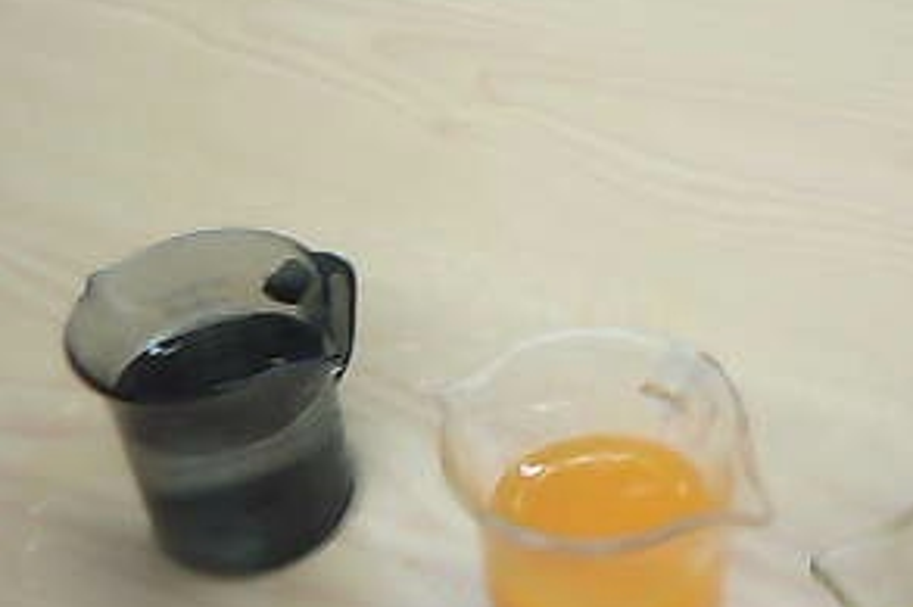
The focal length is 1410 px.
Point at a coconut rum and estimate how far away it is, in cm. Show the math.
Pixel: (235, 452)
Edges: (213, 362), (274, 565)
Size in the image = sqrt((274 - 213)^2 + (565 - 362)^2) = 212 px
Physical size: about 5.0 cm
Depth = focal length * physical size / size in the image = 1410 * 5.0 / 212 = 33.3 cm
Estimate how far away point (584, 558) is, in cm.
27.0
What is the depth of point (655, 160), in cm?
45.3
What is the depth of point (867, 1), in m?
0.520
